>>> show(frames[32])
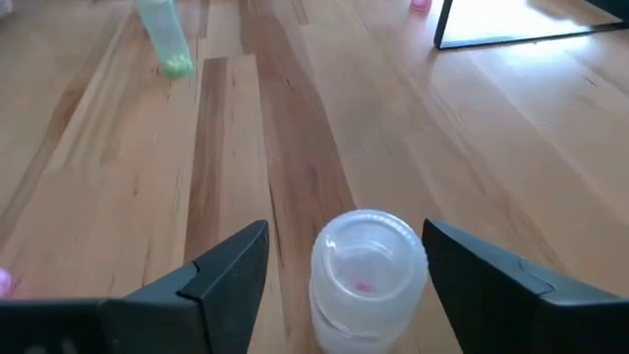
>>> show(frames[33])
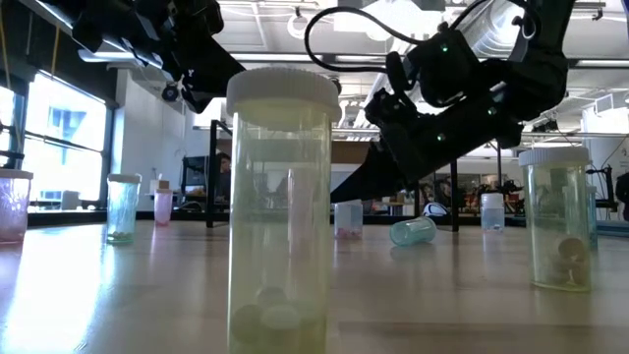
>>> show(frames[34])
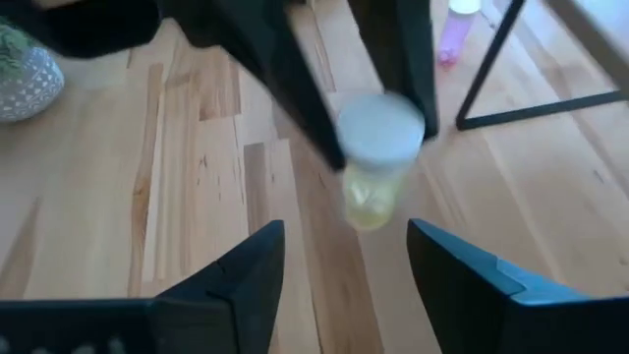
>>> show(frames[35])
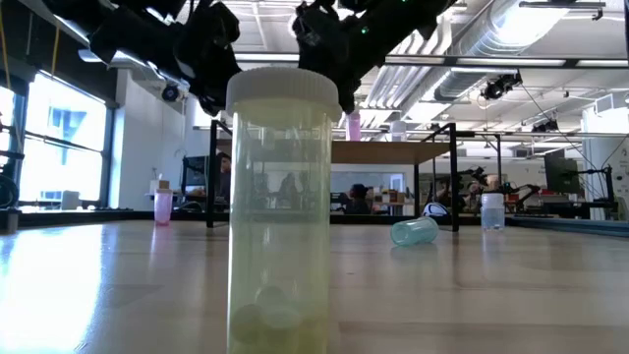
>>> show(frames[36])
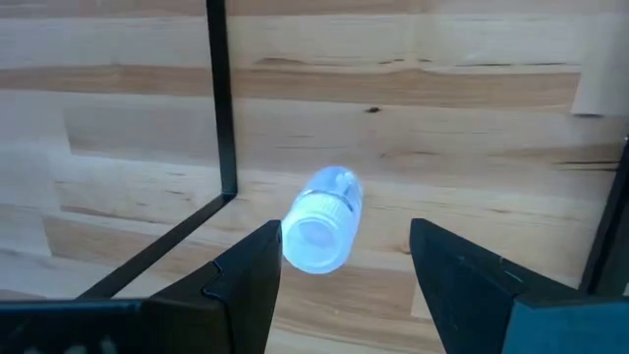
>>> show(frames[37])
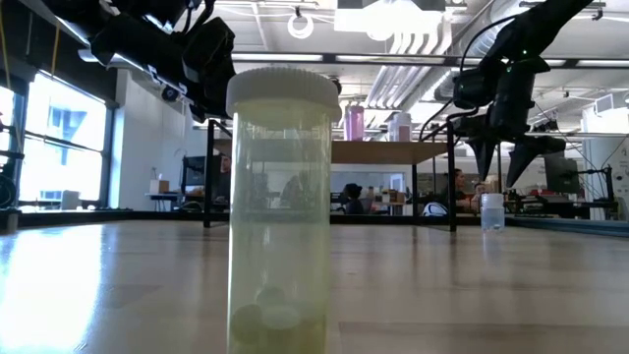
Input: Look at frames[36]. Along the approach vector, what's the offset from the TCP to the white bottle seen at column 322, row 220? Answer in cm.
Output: 2.0 cm.
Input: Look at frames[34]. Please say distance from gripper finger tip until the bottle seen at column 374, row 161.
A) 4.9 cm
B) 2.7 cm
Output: B)
